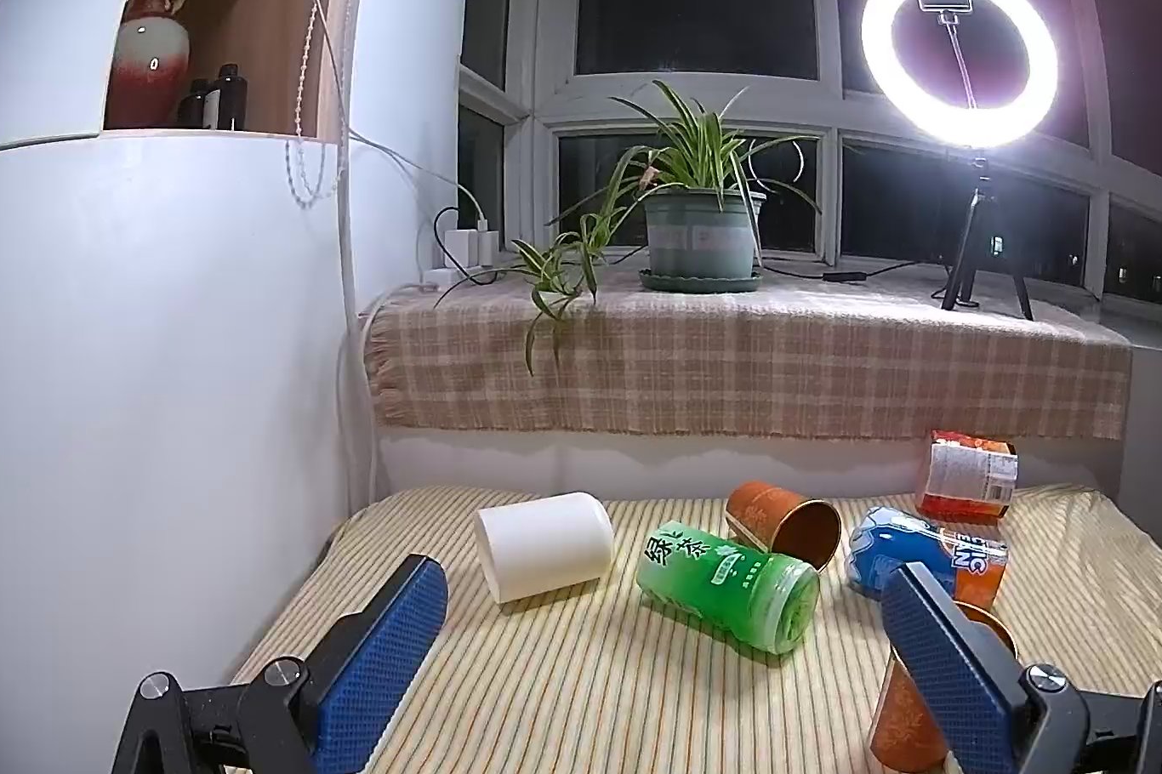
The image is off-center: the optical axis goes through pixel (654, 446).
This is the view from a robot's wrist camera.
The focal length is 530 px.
Input: where is the white cylinder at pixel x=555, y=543 relative to the camera? answer as x, y, z in cm, using x forward, y left, z up.
Output: (36.9, 7.6, -9.3)
Input: How is the green bottle positioned relative to the camera? Give its x, y, z in cm, where the axes are x forward, y left, z up.
Output: (30.7, -6.1, -11.2)
